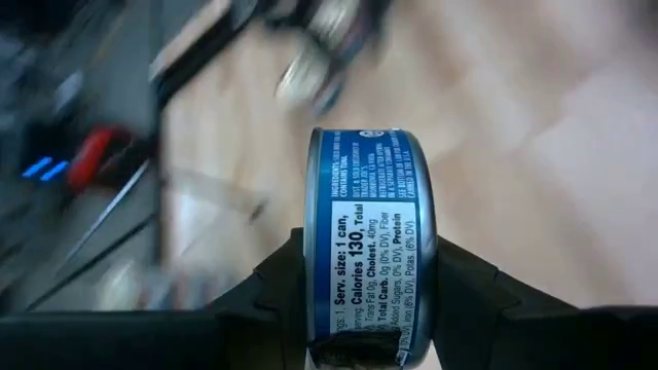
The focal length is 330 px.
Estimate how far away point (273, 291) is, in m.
0.065
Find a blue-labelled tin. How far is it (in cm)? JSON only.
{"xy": [372, 242], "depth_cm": 8.5}
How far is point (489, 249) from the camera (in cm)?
31.6
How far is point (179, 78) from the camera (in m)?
0.759
